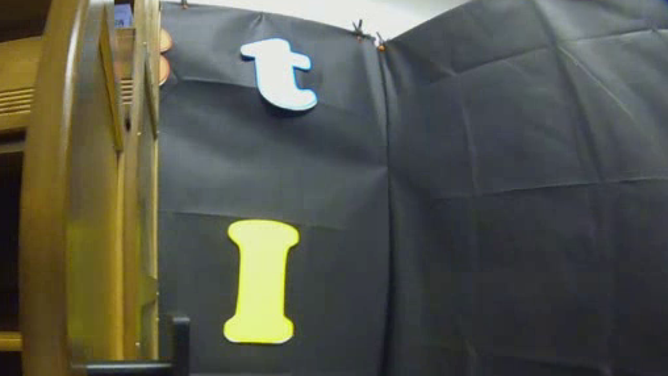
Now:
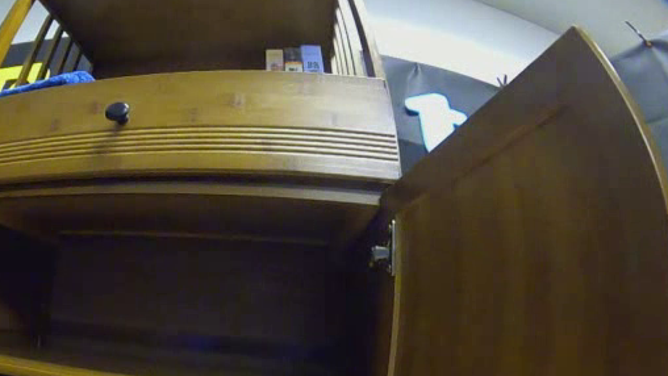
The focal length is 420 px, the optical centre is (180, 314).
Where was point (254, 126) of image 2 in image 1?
[3, 92]
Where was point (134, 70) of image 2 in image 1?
out of view
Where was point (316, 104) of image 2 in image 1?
hidden
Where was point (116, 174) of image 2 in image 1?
out of view
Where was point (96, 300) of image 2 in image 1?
out of view
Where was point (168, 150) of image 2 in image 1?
out of view
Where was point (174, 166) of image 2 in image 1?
out of view
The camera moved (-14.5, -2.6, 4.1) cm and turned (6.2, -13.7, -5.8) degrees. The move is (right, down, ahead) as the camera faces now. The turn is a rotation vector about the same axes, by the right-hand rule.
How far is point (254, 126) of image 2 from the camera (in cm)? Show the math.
Match in image 1: (3, 92)
Lens distortion: too large to triangulate
Depth ≈ 38.3 cm
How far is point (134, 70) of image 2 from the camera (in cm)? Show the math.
Match in image 1: out of view, so can't triangulate
Depth ≈ 87.0 cm
